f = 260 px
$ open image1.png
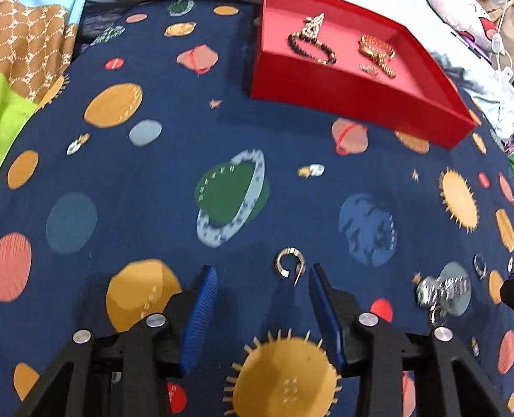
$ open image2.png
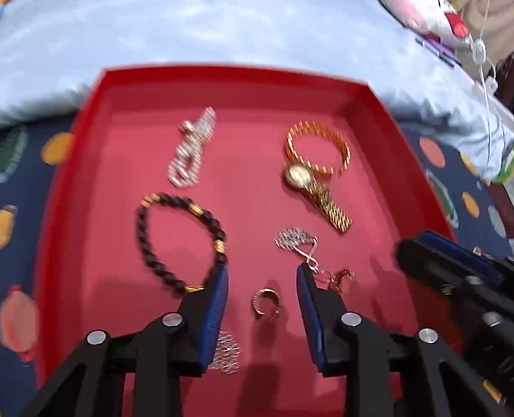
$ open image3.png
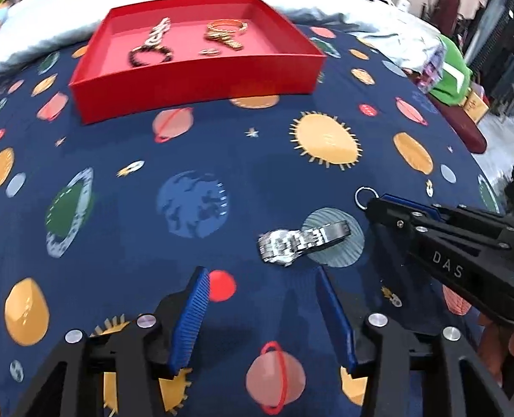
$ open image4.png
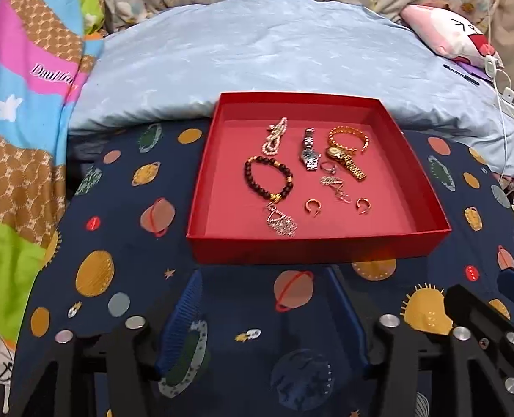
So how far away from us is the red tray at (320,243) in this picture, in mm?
204

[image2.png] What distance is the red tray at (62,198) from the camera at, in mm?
113

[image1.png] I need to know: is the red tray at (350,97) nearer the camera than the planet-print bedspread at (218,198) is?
no

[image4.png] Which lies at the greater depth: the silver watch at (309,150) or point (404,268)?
silver watch at (309,150)

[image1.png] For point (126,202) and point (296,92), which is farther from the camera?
point (296,92)

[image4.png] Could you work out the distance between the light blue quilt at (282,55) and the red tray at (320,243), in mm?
440

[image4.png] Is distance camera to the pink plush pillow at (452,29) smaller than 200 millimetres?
no

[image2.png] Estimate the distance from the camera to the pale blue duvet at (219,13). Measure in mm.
271

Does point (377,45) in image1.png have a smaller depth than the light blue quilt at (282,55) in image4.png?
yes

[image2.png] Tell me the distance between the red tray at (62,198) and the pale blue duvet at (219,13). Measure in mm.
304

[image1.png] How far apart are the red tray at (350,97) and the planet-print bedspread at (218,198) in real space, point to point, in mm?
139

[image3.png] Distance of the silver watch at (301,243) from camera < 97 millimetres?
no

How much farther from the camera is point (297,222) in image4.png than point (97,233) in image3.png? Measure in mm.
109

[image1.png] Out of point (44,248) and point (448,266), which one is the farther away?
point (448,266)

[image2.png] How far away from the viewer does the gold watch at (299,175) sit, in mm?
194

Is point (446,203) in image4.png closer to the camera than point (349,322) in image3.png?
no

